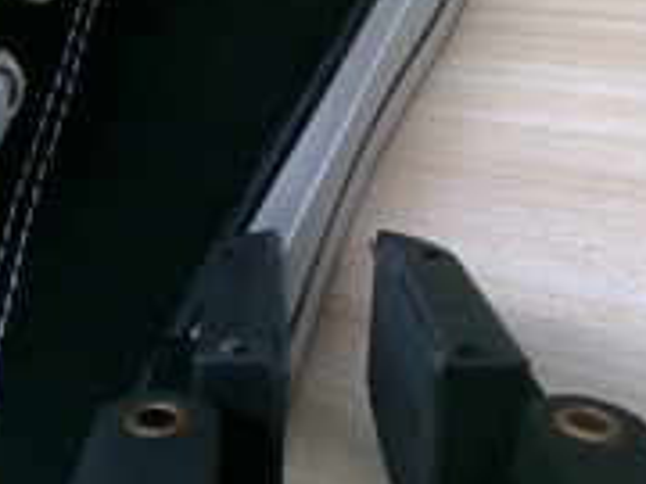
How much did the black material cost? Can't tell from the photo.
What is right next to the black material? A long silvery-grey strip.
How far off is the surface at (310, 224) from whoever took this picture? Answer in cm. 13.0 cm
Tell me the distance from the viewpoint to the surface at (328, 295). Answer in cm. 13.6 cm
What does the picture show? A dark two-fingered gripper is open over a long silvery-grey strip, with black stitched material on the left and a pale wood-grain surface on the right.
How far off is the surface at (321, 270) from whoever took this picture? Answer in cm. 13.6 cm
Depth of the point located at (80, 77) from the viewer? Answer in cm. 11.2 cm
